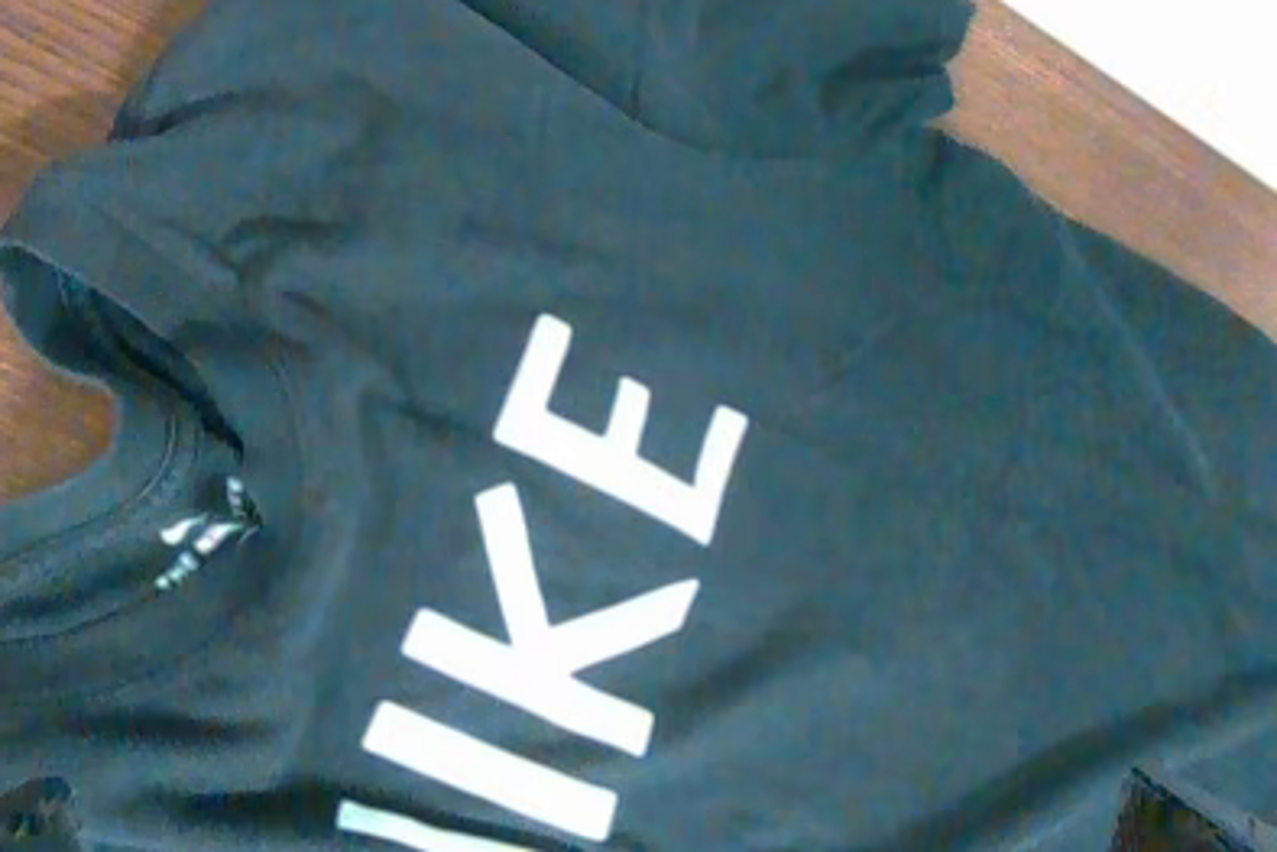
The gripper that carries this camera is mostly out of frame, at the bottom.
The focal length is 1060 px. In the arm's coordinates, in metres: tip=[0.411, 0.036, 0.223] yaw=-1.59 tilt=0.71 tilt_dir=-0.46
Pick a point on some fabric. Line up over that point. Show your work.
Fabric: at (701, 510)
Spot straight below the gripper: (329, 705)
Error right in the image ≈ 0.120 m
Error up in the image ≈ 0.063 m
Image right, in the arm's axes = (cos(yaw), sin(yaw)) = (cos(-1.59), sin(-1.59)) = (-0.019, -1.000)
Image up, in the arm's axes = (-sin(yaw), cos(yaw)) = (1.000, -0.019)
Move = error right × image right + error up × image up = 0.120 × (-0.019, -1.000) + 0.063 × (1.000, -0.019) = (0.061, -0.121) m
Goal = tip + move = (0.411, 0.036) + (0.061, -0.121) = (0.472, -0.085) m
Distance to move = √(0.061² + (-0.121)²) = 0.136 m
Lined up before the move (within 0.02 m)? 0.136 ≥ 0.02, so no
